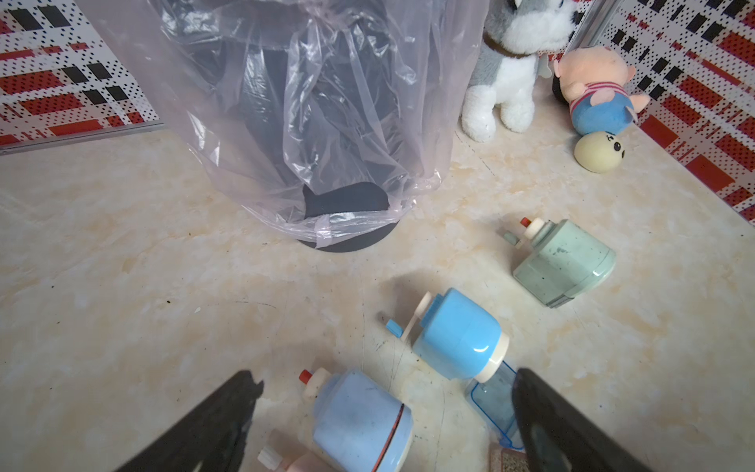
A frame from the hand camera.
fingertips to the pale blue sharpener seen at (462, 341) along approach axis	10 cm
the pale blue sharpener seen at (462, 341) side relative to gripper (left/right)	Right
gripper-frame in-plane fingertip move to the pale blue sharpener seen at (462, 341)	Right: 7 cm, down: 9 cm
